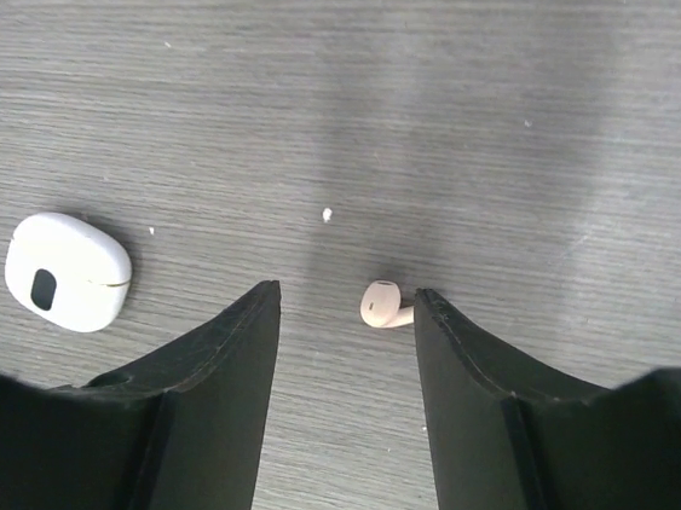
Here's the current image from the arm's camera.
Find the distance between the small glossy clamshell earbud case near (68, 272) and the camera. Measure in cm.
Answer:
19.2 cm
Would you say the small glossy clamshell earbud case near (68, 272) is wider than 10 cm? True or false?
Answer:
false
